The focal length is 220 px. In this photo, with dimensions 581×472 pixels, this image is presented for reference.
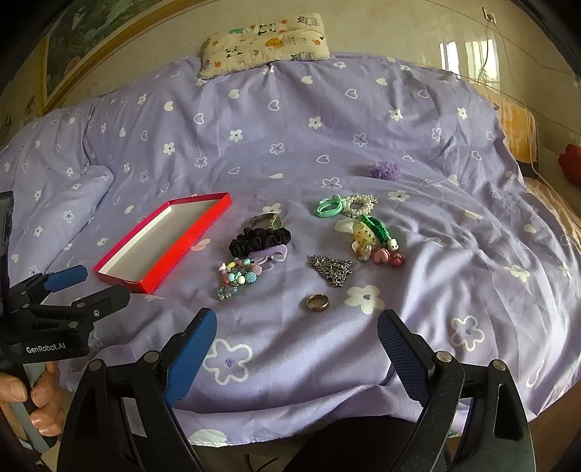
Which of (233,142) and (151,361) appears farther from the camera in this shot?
(233,142)

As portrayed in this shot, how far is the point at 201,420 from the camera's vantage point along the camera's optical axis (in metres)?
0.118

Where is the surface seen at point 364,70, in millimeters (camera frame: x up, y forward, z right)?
(588, 536, 227)

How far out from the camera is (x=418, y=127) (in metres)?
0.512

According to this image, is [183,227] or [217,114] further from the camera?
[217,114]

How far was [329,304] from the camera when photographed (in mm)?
218

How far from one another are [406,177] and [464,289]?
0.346 m

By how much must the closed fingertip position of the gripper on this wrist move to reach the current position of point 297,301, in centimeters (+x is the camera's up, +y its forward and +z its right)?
(-1.8, 9.9, 0.1)

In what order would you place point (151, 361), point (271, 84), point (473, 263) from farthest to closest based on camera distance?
point (271, 84), point (473, 263), point (151, 361)

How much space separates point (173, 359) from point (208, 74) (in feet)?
2.793

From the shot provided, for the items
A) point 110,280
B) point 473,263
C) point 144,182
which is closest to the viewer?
point 473,263

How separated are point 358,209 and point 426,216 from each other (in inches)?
4.60

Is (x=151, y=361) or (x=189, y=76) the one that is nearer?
(x=151, y=361)

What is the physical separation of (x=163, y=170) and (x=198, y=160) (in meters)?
0.134

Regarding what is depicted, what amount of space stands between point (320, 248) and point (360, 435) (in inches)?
9.34

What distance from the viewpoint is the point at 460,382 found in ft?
0.161

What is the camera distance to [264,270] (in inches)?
11.06

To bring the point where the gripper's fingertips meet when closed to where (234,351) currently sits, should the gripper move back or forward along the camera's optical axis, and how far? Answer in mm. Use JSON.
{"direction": "forward", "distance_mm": 44}

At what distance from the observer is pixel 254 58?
21.58 inches

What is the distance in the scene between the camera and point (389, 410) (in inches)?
4.93

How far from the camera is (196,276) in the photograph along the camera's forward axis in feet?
0.959

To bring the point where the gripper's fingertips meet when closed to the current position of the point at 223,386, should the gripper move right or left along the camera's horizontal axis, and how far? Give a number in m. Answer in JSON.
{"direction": "left", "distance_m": 0.060}

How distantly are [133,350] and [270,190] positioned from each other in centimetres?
40.2

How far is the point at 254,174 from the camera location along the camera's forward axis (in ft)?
1.808

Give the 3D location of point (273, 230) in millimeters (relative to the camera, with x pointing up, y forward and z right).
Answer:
(27, 324, -31)

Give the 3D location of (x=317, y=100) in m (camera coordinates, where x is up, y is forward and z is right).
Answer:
(0.446, 0.560, 0.068)

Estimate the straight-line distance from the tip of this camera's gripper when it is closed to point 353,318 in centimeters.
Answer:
8.7
